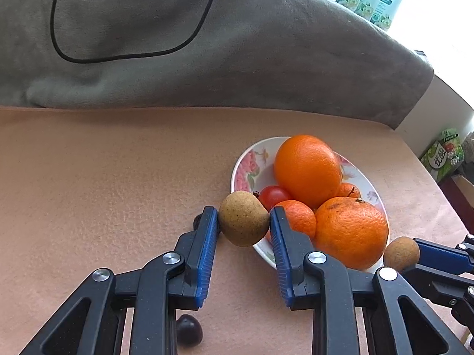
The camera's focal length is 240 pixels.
Input: A rope from the camera is just long enough to reach the small brown round fruit at (243, 217). Would it reach the orange at (307, 168) too?
Output: no
Input: Leaving out the nearer of the orange at (307, 168) and the small brown round fruit at (243, 217) to the camera, is the orange at (307, 168) the one left?
Output: yes
